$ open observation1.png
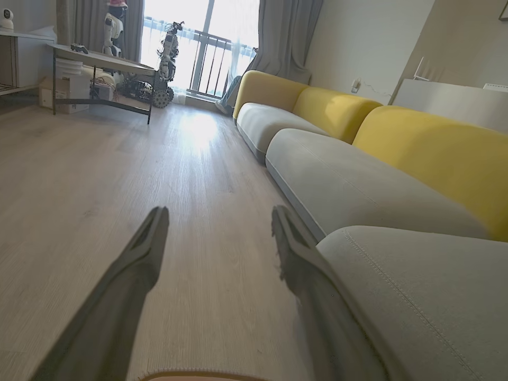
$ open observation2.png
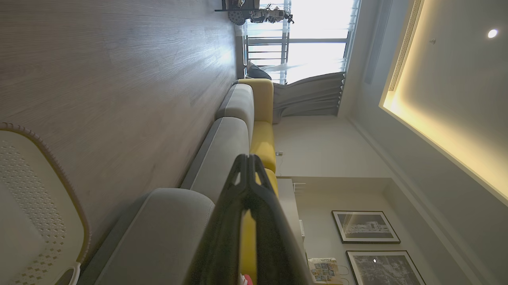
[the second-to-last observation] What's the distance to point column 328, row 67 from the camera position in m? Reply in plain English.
It's 2.90 metres away.
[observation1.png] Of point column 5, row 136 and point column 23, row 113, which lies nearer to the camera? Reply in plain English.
Point column 5, row 136 is nearer the lens.
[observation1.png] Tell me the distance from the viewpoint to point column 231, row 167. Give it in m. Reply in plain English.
I'd estimate 1.72 metres.
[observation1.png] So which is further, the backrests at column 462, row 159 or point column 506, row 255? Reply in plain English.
The backrests at column 462, row 159 are the farther one.
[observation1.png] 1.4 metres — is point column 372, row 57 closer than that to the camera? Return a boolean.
False
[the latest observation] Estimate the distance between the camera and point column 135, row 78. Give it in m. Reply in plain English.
That's 0.74 metres.
